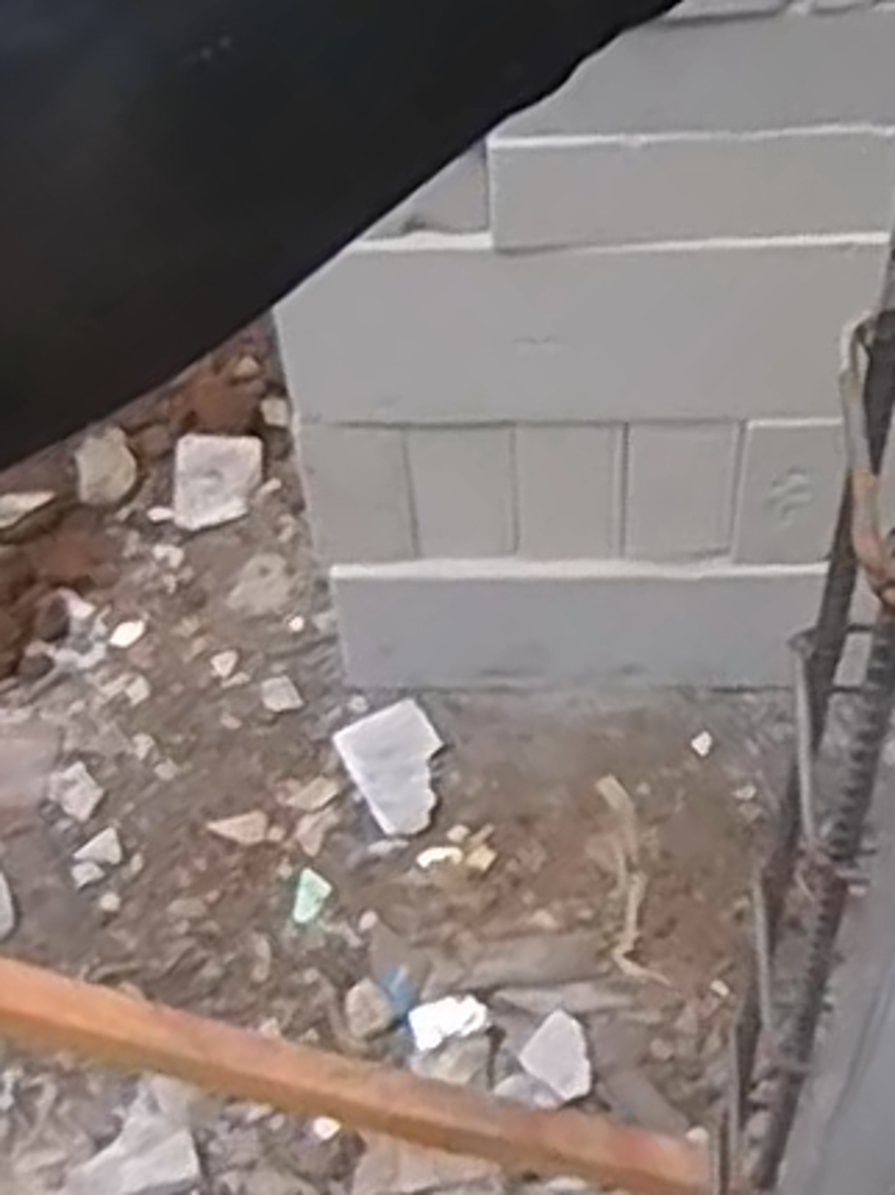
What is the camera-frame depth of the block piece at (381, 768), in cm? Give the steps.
Edge pixels: (361, 717), (426, 828)
Actual span across the view ≈ 12.7 cm
Span in the image = √((426 - 361)² + (828 - 717)²) = 129 px
Focal length ≈ 1630 px
Depth = focal length × actual span / span in the image = 1630 × 12.7 / 129 = 160.5 cm
